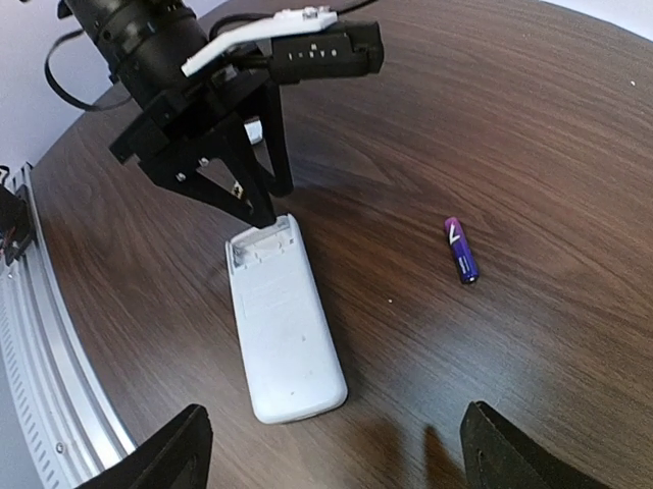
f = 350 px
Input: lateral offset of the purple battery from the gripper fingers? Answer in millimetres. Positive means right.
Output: +77
